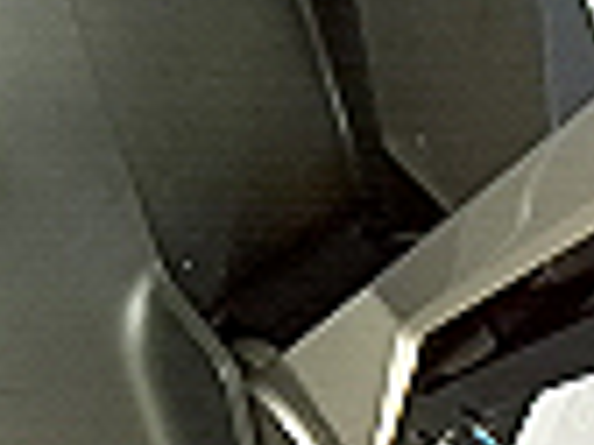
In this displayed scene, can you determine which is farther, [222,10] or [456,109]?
[456,109]

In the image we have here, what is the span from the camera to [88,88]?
0.313m

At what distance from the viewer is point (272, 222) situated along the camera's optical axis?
0.433m

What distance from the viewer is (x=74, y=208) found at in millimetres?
311

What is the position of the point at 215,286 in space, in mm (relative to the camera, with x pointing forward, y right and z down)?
(408, -53, 41)

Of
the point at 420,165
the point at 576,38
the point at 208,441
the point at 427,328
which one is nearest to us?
the point at 427,328

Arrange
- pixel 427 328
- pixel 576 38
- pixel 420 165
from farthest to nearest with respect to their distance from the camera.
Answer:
pixel 576 38
pixel 420 165
pixel 427 328

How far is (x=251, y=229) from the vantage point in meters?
0.423

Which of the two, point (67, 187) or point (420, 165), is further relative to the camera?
point (420, 165)

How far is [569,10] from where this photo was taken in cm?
118.6

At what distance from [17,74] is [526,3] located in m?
0.439

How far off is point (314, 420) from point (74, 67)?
219mm

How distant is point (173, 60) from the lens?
0.390 meters

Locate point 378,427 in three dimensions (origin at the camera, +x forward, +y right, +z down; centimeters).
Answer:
(30.6, 3.8, 9.8)

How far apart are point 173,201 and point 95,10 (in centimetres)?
12.0

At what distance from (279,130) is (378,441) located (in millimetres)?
215

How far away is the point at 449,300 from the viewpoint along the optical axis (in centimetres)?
26.6

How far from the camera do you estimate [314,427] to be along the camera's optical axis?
0.331 m

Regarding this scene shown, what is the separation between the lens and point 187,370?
34.2cm

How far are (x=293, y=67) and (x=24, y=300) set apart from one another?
242 mm

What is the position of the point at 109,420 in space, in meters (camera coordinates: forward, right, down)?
(0.337, -0.103, 0.110)

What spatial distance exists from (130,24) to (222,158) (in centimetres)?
10.0
